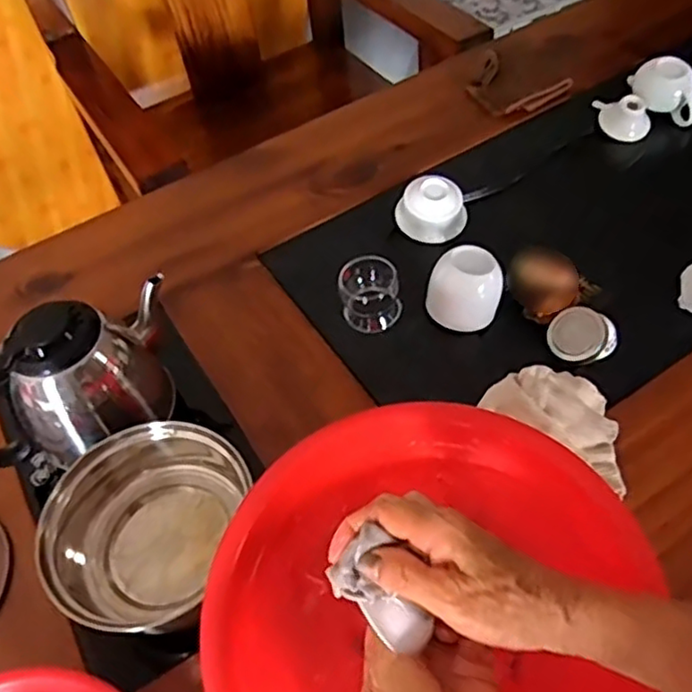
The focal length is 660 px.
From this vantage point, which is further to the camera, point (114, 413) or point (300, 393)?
point (300, 393)

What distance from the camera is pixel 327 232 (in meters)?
0.780

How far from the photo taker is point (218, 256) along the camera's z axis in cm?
79.7

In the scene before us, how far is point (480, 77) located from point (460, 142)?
0.359ft

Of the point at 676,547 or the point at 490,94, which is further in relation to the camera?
the point at 490,94

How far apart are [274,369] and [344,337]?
0.083m

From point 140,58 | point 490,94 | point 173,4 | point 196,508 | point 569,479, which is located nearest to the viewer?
point 569,479

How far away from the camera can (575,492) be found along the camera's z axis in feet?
1.615

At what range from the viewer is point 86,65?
1257 mm

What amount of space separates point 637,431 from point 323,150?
53.0 centimetres

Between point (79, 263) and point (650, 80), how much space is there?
2.547 feet

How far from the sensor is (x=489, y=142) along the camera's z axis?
88.7cm

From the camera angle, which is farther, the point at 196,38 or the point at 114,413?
the point at 196,38

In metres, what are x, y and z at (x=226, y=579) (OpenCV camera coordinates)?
(-0.084, 0.166, 0.469)

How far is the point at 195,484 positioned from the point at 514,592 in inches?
12.78

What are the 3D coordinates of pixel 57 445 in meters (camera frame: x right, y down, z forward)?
(-0.258, 0.089, 0.598)

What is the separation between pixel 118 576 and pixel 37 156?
1340mm

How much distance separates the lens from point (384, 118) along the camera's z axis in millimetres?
877

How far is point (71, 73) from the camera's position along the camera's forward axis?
4.082 feet

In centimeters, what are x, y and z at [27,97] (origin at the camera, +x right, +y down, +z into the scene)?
(-71.7, -55.9, 150.6)

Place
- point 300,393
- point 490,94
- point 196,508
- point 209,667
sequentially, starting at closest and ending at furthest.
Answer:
point 209,667
point 196,508
point 300,393
point 490,94

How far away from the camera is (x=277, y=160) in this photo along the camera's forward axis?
2.888ft

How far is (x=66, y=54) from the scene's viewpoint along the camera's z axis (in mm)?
1279
